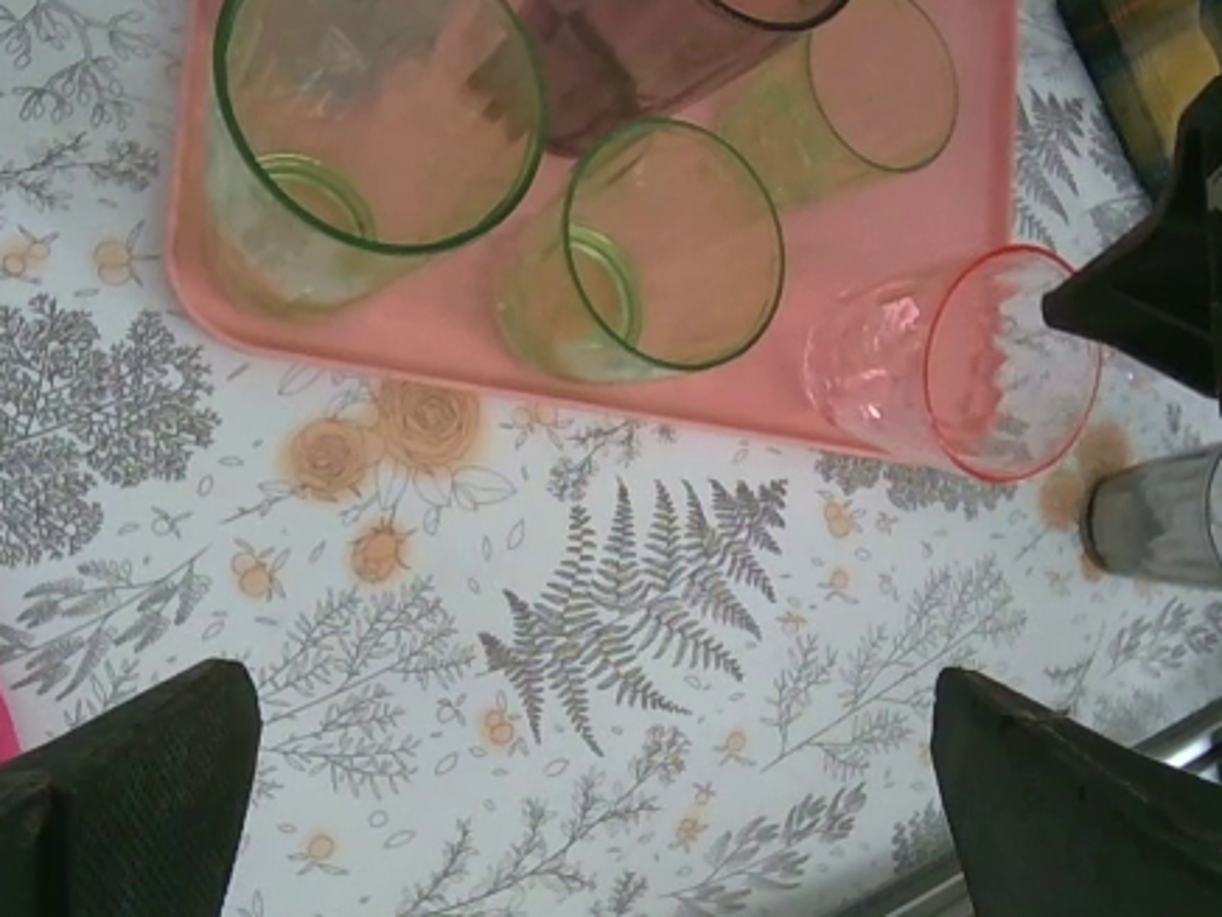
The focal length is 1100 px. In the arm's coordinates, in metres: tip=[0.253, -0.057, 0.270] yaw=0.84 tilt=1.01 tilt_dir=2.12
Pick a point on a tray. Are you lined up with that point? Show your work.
Tray: at (427, 329)
Spot straight below the gripper: (286, 653)
Offset right in the picture ≈ 0.049 m
Offset up in the picture ≈ 0.122 m
Picture right, in the arm's axes = (cos(yaw), sin(yaw)) = (cos(0.84), sin(0.84)) = (0.667, 0.745)
Picture up, in the arm's axes = (-sin(yaw), cos(yaw)) = (-0.745, 0.667)
Move = offset right × picture right + offset up × picture up = 0.049 × (0.667, 0.745) + 0.122 × (-0.745, 0.667) = (-0.058, 0.118) m
New position = tip + move = (0.253, -0.057) + (-0.058, 0.118) = (0.195, 0.061) m
Distance to move = √((-0.058)² + 0.118²) = 0.131 m
Lined up (within 0.02 m)? 0.131 ≥ 0.02, so no
